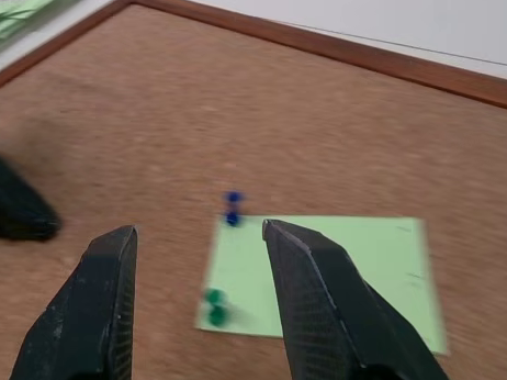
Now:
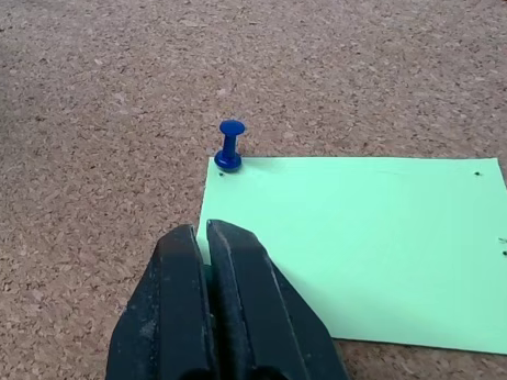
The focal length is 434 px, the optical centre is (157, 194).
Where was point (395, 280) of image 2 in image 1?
hidden
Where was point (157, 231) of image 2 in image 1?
[184, 268]
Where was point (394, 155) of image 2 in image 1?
[348, 214]
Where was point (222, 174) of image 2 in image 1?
[228, 227]
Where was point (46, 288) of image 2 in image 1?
hidden
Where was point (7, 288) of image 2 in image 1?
hidden
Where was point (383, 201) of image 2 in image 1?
hidden
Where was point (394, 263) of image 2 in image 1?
hidden
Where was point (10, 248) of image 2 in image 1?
hidden
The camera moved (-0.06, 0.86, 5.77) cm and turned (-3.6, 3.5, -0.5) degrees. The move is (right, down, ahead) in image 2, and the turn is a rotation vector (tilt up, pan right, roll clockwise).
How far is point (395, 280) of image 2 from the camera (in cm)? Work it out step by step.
In image 1: hidden, so can't triangulate
Depth ≈ 9.9 cm
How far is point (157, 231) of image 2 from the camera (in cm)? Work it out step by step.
In image 1: (184, 268)
Lens distortion: small
Corrected for the turn = (184, 268) rotated by (3.6, -3.5, 0.5) degrees = (157, 240)
Shift in y = 240 - 231 = 9 px, too small to triangulate
Depth ≈ 11.8 cm
